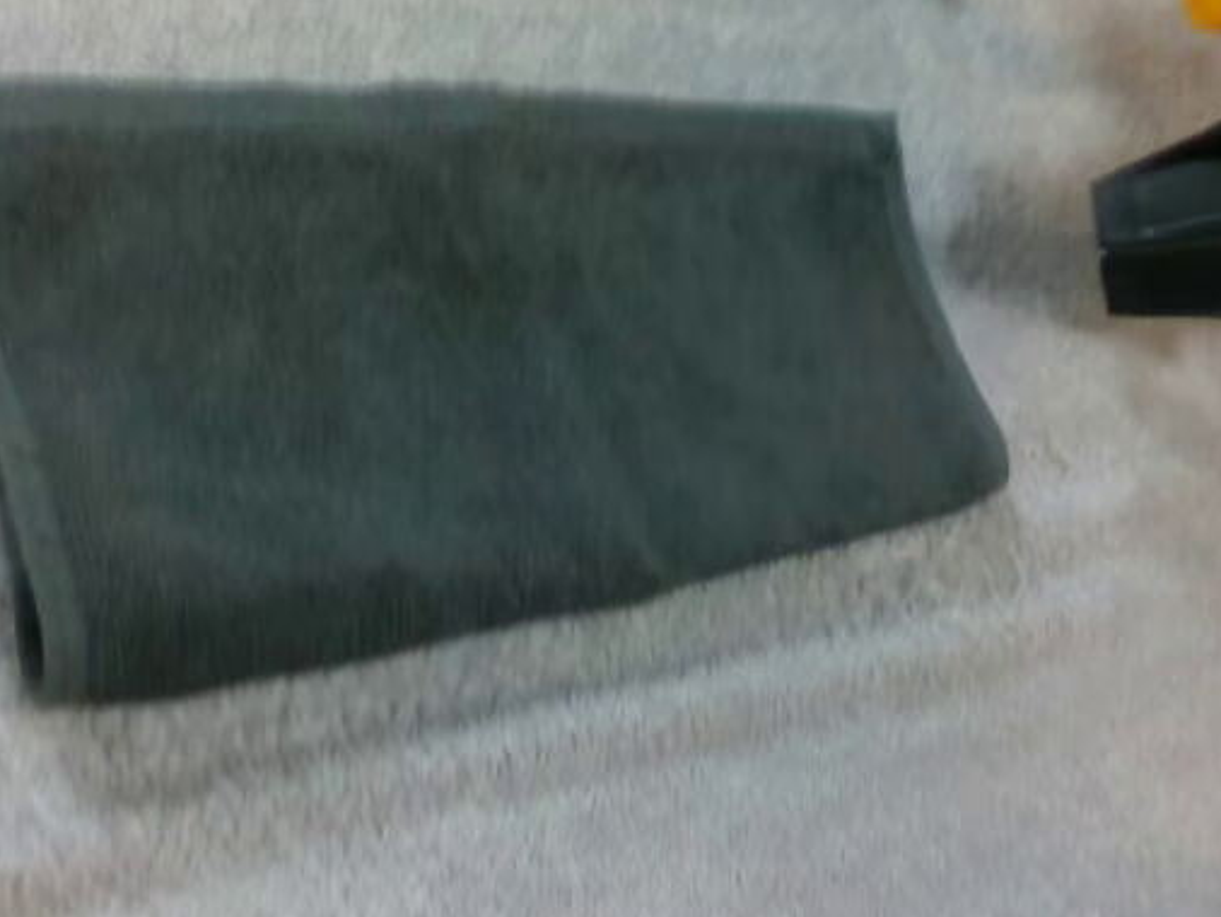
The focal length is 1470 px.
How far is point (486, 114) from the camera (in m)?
0.394
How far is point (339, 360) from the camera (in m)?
0.356
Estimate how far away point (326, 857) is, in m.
0.329
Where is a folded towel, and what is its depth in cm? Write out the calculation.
Position in the image: (462, 370)
Edges: (418, 85), (524, 618)
Span in the image = √((524 - 418)² + (618 - 85)²) = 543 px
Real span ≈ 14.3 cm
Depth = focal length · real span / span in the image = 1470 · 14.3 / 543 = 38.7 cm
